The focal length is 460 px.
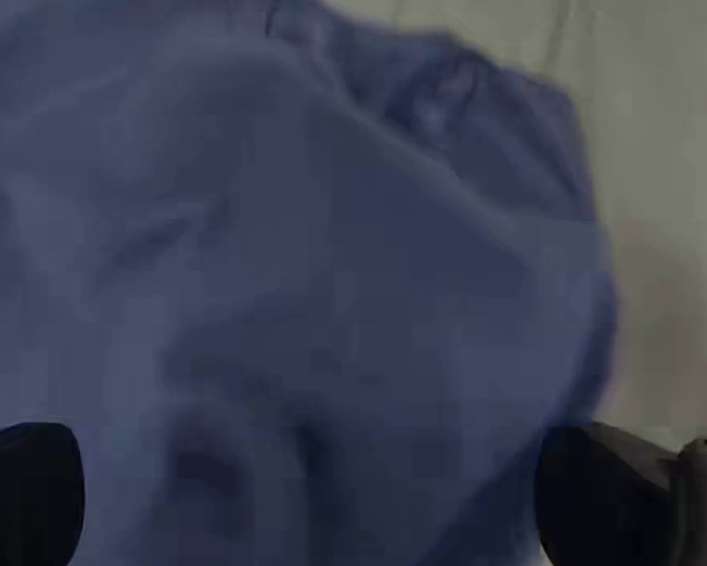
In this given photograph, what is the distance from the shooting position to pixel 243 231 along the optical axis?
0.156 meters

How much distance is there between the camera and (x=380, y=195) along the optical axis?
0.552 feet

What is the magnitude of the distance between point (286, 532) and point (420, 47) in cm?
22.0

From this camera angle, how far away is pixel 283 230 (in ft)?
0.519

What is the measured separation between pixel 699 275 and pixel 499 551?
0.168 m

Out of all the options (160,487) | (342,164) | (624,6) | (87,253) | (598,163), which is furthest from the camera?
(624,6)

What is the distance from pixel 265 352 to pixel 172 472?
0.046m

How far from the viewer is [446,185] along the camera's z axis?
0.175 meters

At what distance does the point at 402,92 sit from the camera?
19.7cm

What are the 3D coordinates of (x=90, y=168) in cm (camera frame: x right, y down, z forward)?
(-10.1, -4.2, 15.4)

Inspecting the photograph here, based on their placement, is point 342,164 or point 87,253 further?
point 342,164

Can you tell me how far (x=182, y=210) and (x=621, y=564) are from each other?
159 mm

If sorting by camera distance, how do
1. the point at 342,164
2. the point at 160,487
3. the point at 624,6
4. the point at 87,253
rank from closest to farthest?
the point at 160,487 < the point at 87,253 < the point at 342,164 < the point at 624,6

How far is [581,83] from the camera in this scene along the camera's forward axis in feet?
0.760

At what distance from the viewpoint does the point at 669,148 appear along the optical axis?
0.747 ft

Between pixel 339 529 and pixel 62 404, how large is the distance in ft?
0.299

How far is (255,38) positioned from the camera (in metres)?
0.196

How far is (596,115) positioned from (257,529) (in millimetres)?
249

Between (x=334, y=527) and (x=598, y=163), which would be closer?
(x=334, y=527)

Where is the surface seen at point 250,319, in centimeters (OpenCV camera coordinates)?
(-3.2, 1.2, 14.3)

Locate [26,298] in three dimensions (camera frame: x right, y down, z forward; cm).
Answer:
(-11.1, 0.8, 13.1)

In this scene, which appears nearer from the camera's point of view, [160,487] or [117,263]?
[160,487]

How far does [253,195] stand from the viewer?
0.162 meters
